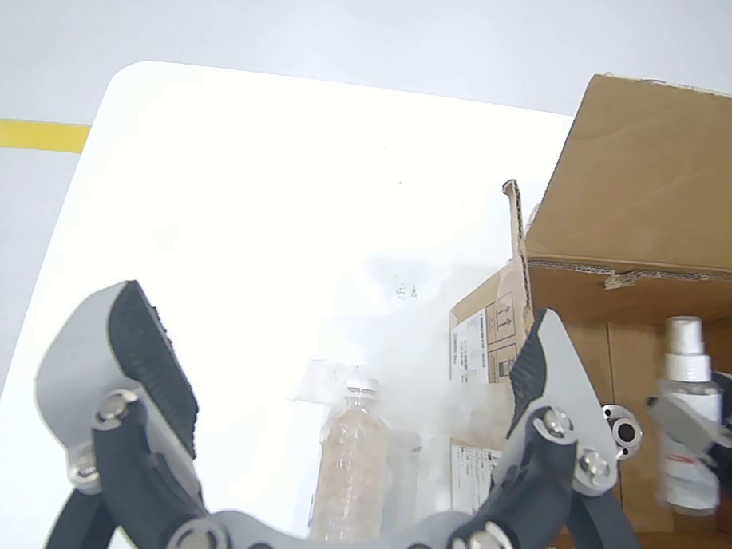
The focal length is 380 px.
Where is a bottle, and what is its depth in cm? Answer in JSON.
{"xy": [355, 438], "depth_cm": 37.8}
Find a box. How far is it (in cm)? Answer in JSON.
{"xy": [721, 210], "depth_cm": 24.8}
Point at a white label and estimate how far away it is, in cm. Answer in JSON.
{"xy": [472, 464], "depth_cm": 34.4}
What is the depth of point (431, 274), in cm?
43.8
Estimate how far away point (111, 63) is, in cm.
123.0
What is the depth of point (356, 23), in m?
1.32
